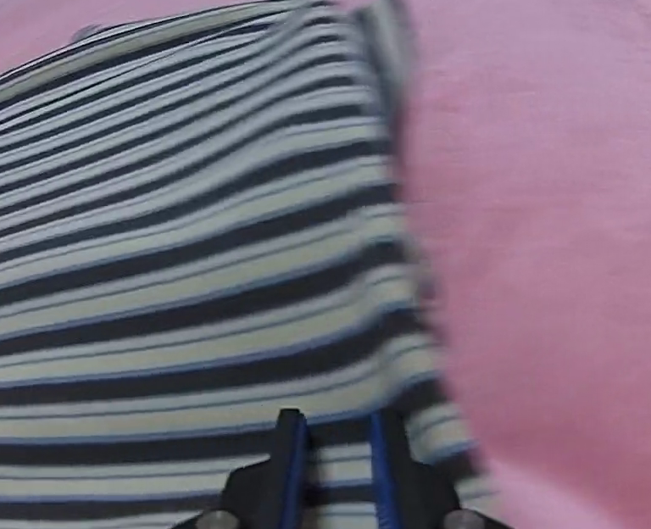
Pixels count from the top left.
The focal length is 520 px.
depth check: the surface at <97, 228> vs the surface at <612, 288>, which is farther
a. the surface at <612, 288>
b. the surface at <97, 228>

b

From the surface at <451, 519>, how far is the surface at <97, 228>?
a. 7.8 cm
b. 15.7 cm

b

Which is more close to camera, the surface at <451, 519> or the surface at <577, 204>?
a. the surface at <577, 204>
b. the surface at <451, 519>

b

